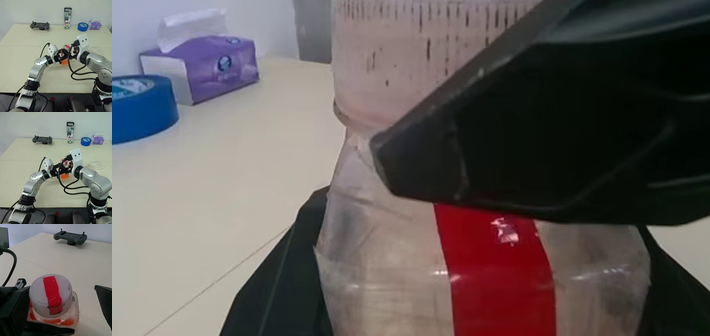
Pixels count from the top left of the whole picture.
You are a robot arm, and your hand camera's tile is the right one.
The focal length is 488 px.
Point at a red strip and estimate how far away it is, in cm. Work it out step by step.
Pixel: (492, 307)
Edges: (454, 327), (554, 316)
Size in pixels = √((554 − 454)² + (327 − 316)²) = 101 px
Real size ≈ 1.2 cm
Depth = focal length × real size ÷ size in pixels = 488 × 1.2 ÷ 101 = 5.8 cm
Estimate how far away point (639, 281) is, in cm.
6.1
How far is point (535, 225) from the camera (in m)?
0.062
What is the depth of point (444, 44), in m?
0.059
